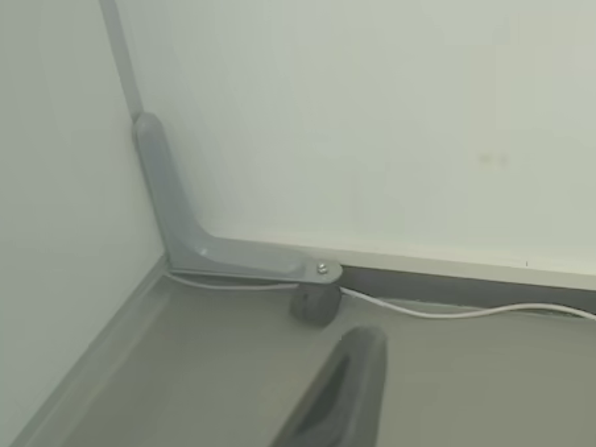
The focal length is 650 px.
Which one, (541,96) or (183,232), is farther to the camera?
(183,232)

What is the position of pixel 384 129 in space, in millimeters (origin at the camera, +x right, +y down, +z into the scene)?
(95, -104, 729)

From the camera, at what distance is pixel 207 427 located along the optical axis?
70.5cm

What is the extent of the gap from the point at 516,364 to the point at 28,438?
0.484 meters

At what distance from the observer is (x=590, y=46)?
0.598 m

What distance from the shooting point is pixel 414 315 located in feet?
2.648

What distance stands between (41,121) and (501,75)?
16.42 inches

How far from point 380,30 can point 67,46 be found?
0.914 ft

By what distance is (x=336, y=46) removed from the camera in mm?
695

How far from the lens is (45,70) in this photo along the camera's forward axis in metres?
0.651

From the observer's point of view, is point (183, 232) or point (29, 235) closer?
point (29, 235)

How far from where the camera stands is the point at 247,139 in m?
0.794

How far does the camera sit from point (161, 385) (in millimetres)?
772

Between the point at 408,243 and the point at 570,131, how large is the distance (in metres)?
0.247

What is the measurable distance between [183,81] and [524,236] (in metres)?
0.411

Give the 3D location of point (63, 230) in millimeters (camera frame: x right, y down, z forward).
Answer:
(-206, 9, 690)

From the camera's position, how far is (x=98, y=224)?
73.5 cm

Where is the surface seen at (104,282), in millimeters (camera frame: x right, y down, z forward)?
(-189, 63, 753)

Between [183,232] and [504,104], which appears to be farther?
[183,232]

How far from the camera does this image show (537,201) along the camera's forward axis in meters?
0.709

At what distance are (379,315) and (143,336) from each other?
0.906 feet
